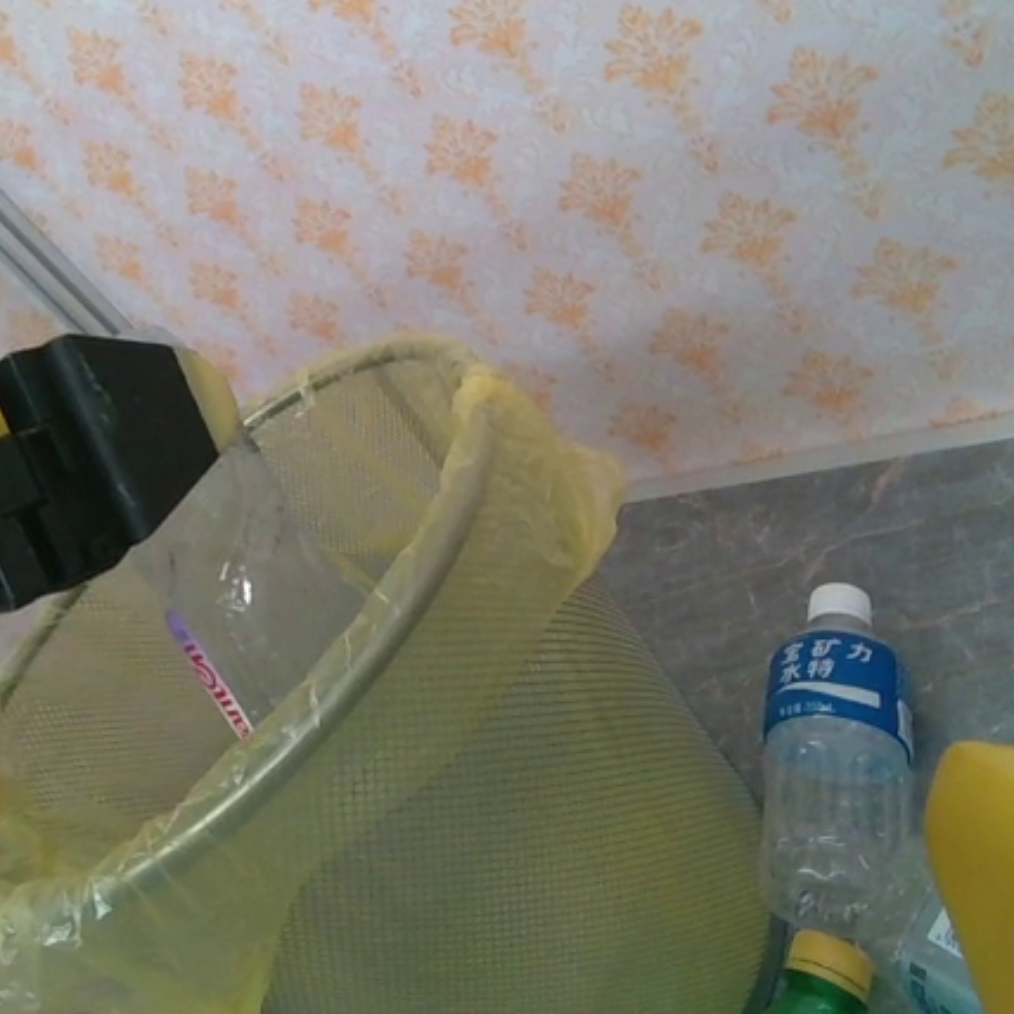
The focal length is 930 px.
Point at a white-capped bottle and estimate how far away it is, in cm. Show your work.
Position in the image: (832, 742)
Edge pixels: (764, 771), (913, 771)
Span in the image = 913 - 764 = 149 px
True span ≈ 6.3 cm
Distance from the camera = focal length · true span / span in the image = 930 · 6.3 / 149 = 39.3 cm
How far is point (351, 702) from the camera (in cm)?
24.5
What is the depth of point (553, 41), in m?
0.525
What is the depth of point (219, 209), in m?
0.723
